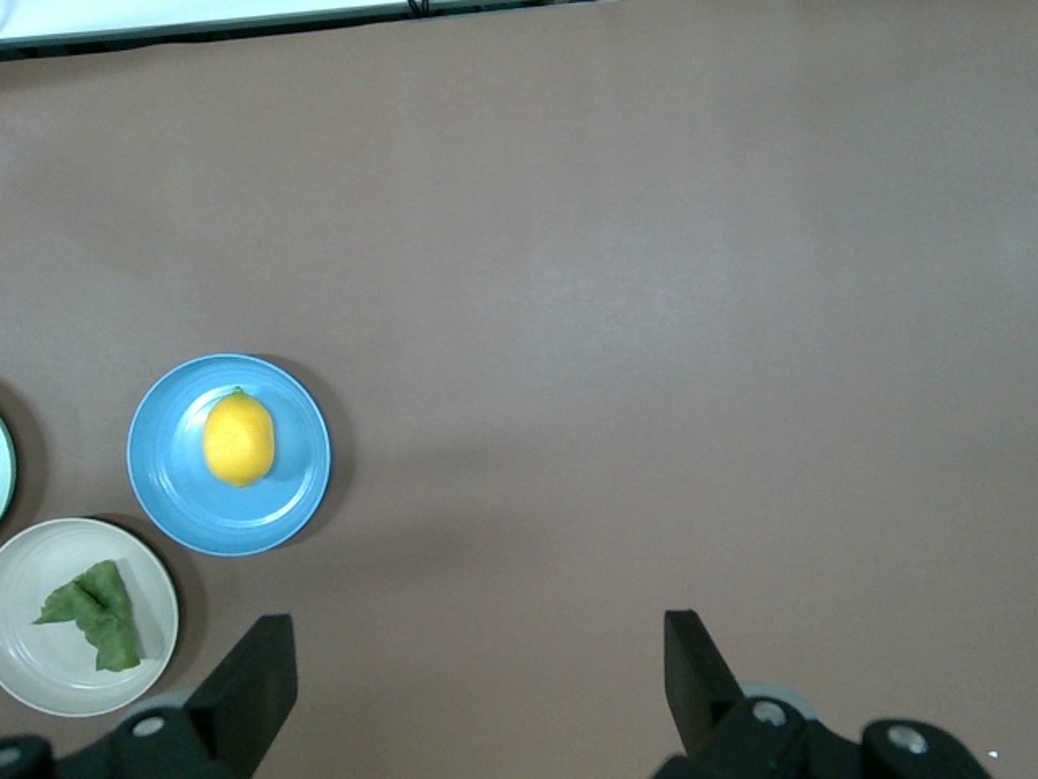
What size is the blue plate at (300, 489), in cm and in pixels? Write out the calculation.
Real size ≈ 19.7 cm
Edges: (127, 455), (331, 455)
Size in pixels = 331 − 127 = 204 px
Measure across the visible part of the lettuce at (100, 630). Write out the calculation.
Real size ≈ 10.0 cm
Edges: (69, 583), (125, 669)
Size in pixels = √((125 − 69)² + (669 − 583)²) = 103 px
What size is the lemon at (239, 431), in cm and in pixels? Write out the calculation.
Real size ≈ 8.8 cm
Edges: (239, 391), (239, 486)
Size in pixels = 486 − 391 = 95 px
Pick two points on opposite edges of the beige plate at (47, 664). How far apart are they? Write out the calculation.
Real size ≈ 19.2 cm
Edges: (90, 520), (90, 716)
Size in pixels = 716 − 520 = 196 px
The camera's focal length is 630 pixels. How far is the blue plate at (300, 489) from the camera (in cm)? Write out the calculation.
Distance from the camera = focal length × real size / size in pixels = 630 × 19.7 / 204 = 60.8 cm
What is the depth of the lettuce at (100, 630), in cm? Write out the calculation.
Distance from the camera = focal length × real size / size in pixels = 630 × 10.0 / 103 = 61.2 cm
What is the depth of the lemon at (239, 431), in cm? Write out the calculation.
Distance from the camera = focal length × real size / size in pixels = 630 × 8.8 / 95 = 58.4 cm
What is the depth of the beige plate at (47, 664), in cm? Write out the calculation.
Distance from the camera = focal length × real size / size in pixels = 630 × 19.2 / 196 = 61.7 cm
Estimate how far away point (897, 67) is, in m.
0.618
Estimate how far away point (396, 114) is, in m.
0.618
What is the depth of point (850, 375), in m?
0.628
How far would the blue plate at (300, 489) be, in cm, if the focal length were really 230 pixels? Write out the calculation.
Distance from the camera = focal length × real size / size in pixels = 230 × 19.7 / 204 = 22.2 cm
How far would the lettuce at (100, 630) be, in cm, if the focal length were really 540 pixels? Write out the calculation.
Distance from the camera = focal length × real size / size in pixels = 540 × 10.0 / 103 = 52.4 cm
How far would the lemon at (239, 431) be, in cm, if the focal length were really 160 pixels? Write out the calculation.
Distance from the camera = focal length × real size / size in pixels = 160 × 8.8 / 95 = 14.8 cm
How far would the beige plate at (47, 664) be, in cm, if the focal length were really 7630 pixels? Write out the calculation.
Distance from the camera = focal length × real size / size in pixels = 7630 × 19.2 / 196 = 747.4 cm
